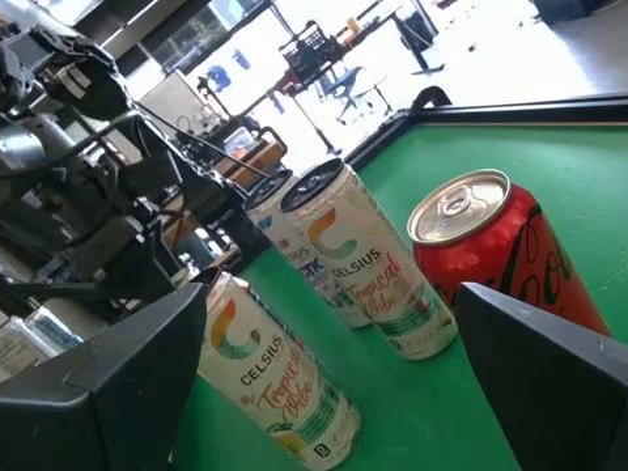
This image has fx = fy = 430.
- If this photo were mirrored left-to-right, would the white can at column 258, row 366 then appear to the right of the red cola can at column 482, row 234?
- yes
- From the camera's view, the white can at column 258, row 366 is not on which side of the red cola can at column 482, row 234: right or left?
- right
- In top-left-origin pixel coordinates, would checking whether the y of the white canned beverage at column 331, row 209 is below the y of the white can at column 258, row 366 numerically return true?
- yes
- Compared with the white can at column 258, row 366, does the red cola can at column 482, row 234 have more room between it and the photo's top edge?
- no
